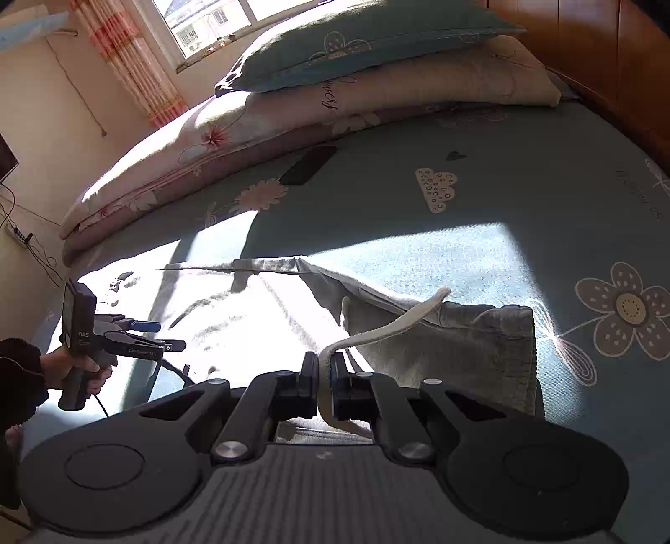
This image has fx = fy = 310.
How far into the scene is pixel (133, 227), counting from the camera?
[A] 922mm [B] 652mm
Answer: [A] 922mm
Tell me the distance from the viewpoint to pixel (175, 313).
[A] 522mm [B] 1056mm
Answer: [A] 522mm
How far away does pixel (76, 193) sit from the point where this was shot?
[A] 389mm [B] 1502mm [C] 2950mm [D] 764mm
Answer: [B] 1502mm
